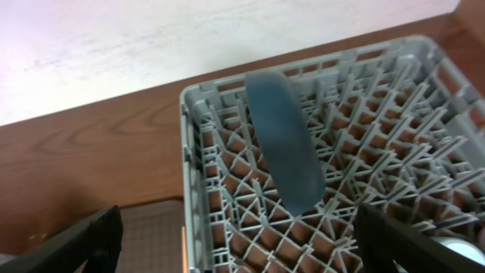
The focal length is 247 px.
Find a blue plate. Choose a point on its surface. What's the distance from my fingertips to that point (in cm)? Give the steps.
Where the fingertips would meet: pixel (239, 225), depth ~ 9.5 cm
Blue plate: pixel (285, 144), depth ~ 24.2 cm
Forward = object depth - fingertip depth = 24.2 - 9.5 = 14.7 cm
Right of the fingertips ~ 4.5 cm
Down from the fingertips ~ -2.6 cm
Straight-line distance = sqrt(forward**2 + right**2 + down**2) = sqrt(14.7**2 + 4.5**2 + (-2.6)**2) = 15.6 cm
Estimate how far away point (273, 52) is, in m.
0.620
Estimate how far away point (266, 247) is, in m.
0.412
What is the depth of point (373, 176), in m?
0.428
